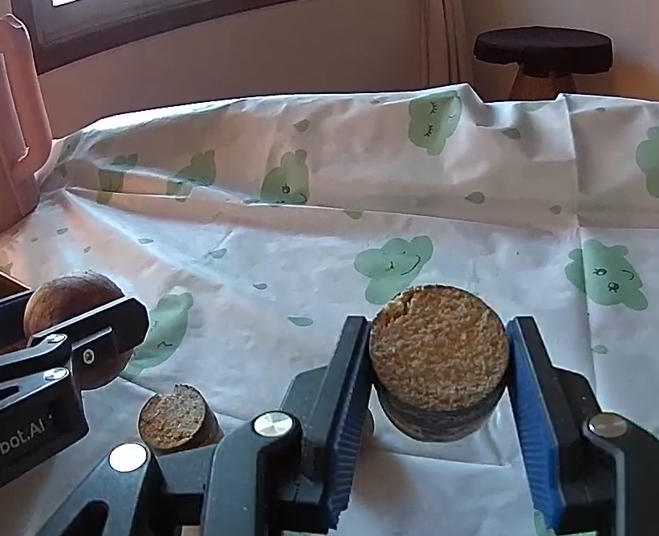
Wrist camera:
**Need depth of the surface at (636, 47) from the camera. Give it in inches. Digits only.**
69.8

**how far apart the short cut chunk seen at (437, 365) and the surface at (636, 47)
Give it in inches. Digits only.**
93.9

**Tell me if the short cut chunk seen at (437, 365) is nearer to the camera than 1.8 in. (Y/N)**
N

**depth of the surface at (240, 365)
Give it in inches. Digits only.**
9.6

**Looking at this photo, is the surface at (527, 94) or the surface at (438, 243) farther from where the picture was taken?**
surface at (527, 94)

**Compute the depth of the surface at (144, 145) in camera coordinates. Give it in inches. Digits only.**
17.8

